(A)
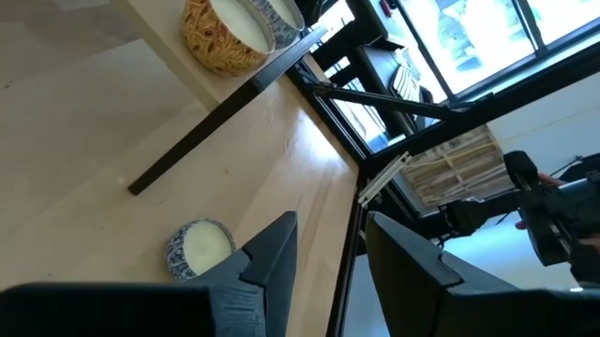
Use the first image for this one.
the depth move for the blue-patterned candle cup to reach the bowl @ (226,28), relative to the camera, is closer
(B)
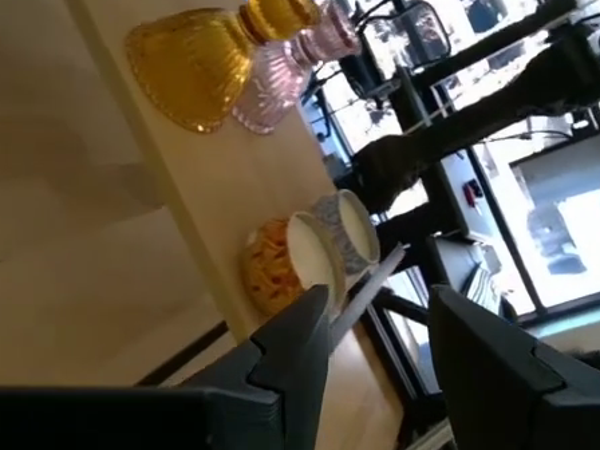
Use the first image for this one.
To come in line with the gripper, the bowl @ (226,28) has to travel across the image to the right.
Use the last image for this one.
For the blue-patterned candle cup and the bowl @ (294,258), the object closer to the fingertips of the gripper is the bowl.
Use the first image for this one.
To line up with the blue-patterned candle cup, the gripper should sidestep left.
